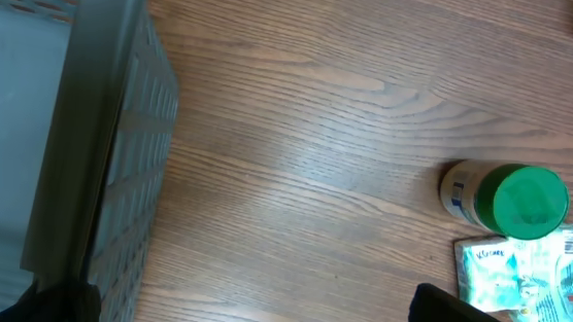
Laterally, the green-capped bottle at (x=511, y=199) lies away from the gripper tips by 0.23 meters to the right.
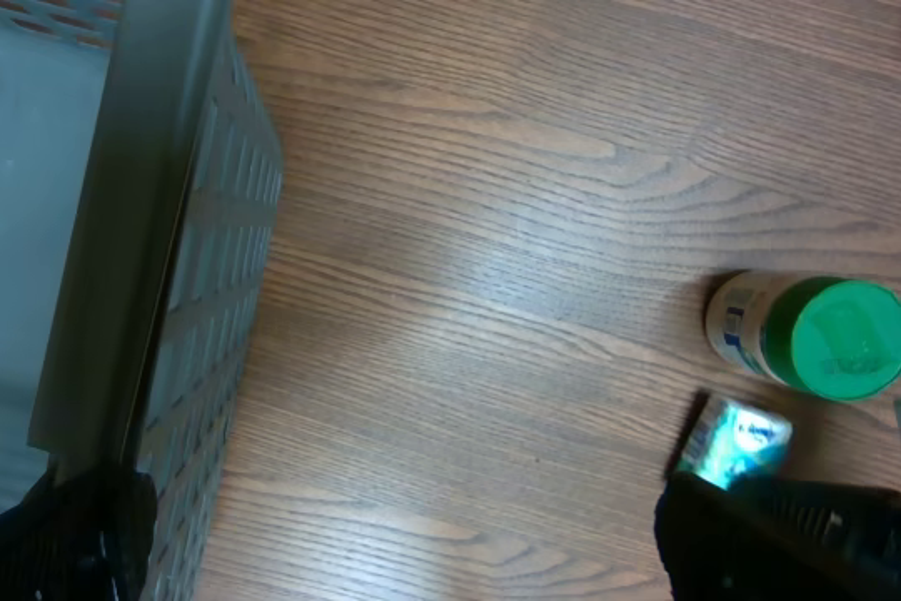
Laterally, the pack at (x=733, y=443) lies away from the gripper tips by 0.23 meters to the right.
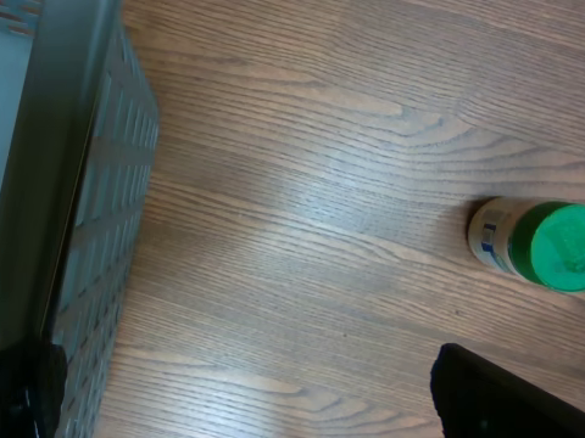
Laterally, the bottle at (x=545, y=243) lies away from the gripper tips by 0.22 meters to the right.
